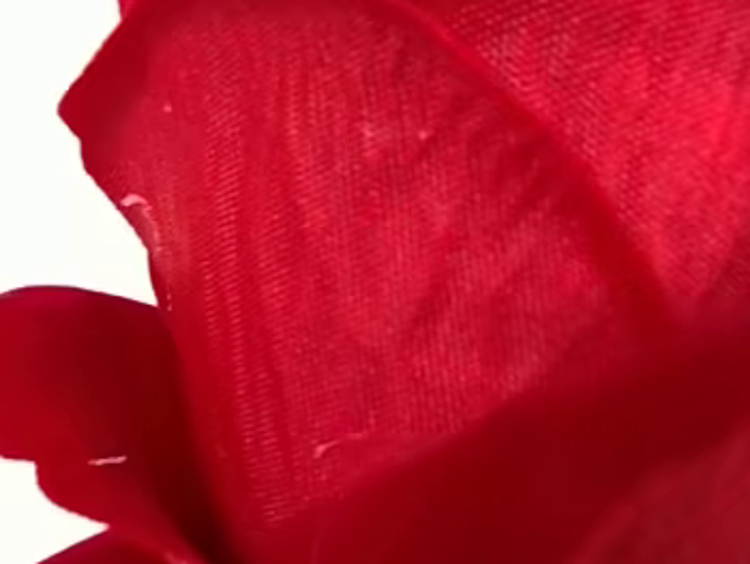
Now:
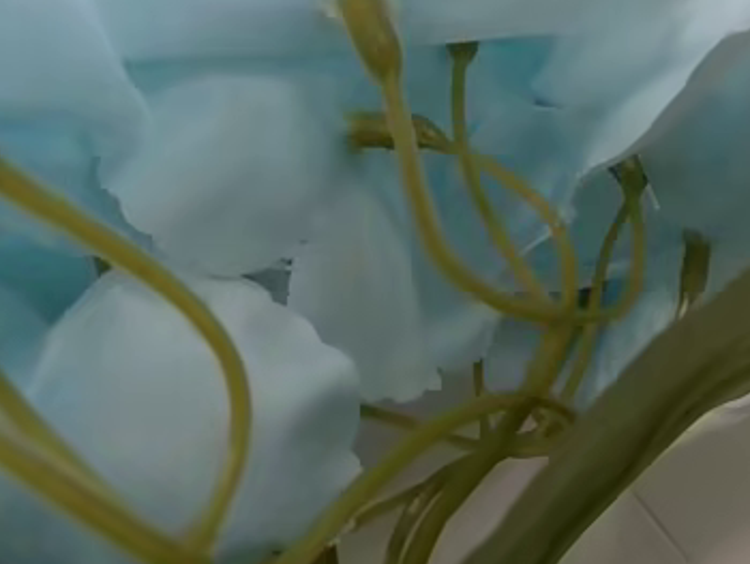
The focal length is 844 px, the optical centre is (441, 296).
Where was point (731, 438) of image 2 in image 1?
out of view
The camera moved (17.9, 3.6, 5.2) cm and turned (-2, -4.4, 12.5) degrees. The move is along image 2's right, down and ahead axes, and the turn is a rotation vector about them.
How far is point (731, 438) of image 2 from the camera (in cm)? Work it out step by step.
Same point in image 1: out of view, so can't triangulate
Estimated depth ≈ 13.2 cm
